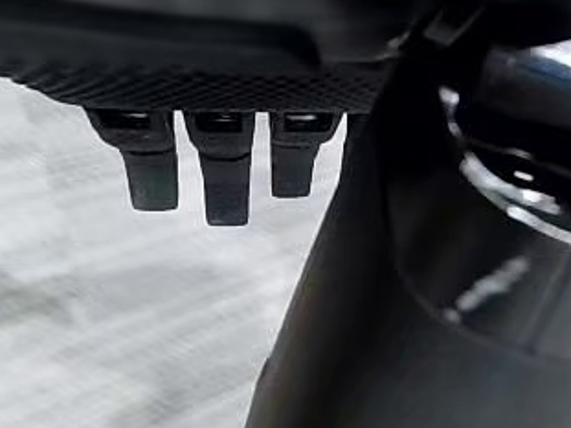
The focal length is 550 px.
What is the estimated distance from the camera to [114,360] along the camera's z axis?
597mm

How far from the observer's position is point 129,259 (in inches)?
23.56

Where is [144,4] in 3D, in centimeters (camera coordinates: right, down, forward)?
(-1.6, -2.3, 6.1)

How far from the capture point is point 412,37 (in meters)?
0.07

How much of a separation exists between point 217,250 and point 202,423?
0.616ft

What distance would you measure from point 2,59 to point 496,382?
0.261 ft

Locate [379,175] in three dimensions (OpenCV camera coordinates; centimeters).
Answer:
(1.4, -0.6, 8.2)

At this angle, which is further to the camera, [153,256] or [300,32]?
[153,256]

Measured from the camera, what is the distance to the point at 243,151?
15.2 cm

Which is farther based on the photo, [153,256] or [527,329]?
[153,256]

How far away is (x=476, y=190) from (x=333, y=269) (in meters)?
0.03

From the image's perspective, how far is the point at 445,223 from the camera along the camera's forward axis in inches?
2.91

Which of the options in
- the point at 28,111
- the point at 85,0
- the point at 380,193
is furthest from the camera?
the point at 28,111

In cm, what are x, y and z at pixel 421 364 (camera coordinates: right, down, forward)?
(2.0, 2.2, 8.1)

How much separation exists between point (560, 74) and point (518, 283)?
0.088ft

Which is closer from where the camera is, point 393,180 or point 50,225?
point 393,180

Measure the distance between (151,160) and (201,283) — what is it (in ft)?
1.61

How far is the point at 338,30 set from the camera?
0.213 feet

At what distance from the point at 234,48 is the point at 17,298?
1.859 ft

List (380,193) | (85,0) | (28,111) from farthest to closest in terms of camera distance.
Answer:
(28,111), (380,193), (85,0)

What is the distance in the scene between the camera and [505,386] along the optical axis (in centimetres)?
7.7

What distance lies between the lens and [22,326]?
56.6cm

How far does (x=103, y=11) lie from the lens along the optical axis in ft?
0.20
